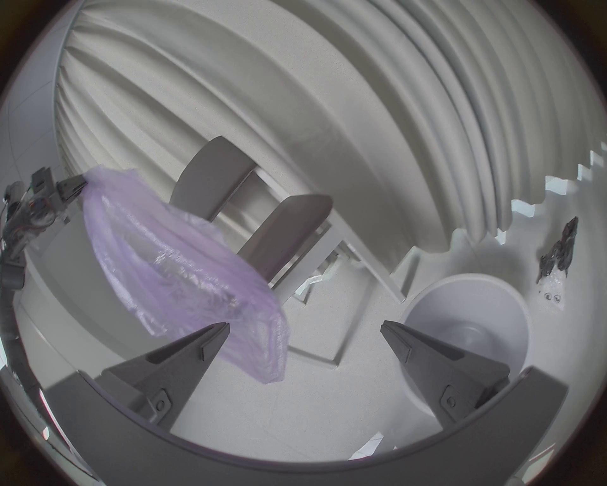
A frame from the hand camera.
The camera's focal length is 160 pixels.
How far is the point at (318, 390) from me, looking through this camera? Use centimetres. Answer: It's 45.9 centimetres away.
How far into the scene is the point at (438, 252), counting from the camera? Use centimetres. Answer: About 44.8 centimetres from the camera.
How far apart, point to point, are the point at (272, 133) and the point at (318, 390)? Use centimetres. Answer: Close to 79.0 centimetres.
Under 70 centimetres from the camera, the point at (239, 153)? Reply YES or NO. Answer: YES
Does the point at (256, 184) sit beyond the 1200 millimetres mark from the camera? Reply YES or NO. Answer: NO
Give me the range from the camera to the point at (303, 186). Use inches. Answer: Depth: 19.0 inches.
